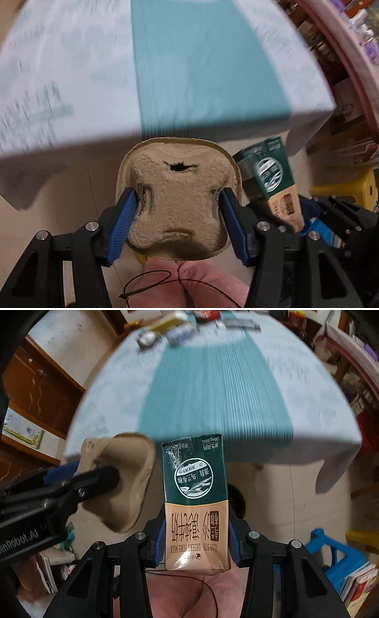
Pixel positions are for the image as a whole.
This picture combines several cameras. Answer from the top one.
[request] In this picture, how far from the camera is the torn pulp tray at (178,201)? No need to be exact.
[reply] 4 inches.
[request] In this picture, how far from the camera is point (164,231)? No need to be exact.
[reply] 4 inches.
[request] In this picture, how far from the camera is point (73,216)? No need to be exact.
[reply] 28 inches.
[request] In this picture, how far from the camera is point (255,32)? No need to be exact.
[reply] 11 inches.
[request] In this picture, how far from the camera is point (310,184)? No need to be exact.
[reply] 44 inches.
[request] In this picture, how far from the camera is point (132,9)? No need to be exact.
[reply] 9 inches.
